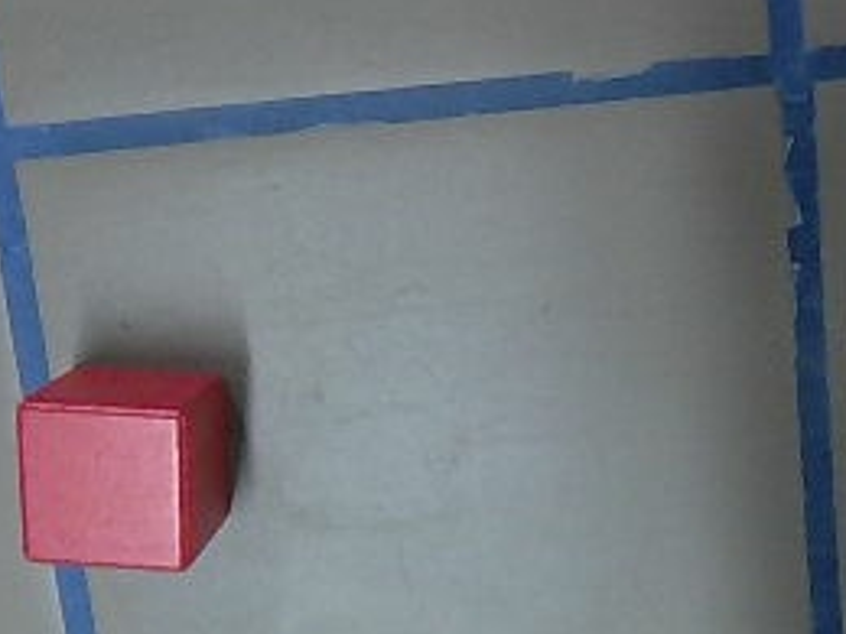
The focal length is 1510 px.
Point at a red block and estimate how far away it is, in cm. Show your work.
Pixel: (125, 447)
Endpoints: (21, 460), (232, 474)
Size in the image = √((232 − 21)² + (474 − 460)²) = 211 px
Actual size ≈ 6.4 cm
Depth = focal length × actual size ÷ size in the image = 1510 × 6.4 ÷ 211 = 45.8 cm
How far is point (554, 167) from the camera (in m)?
0.448
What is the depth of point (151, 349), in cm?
47.1
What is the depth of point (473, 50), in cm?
44.1
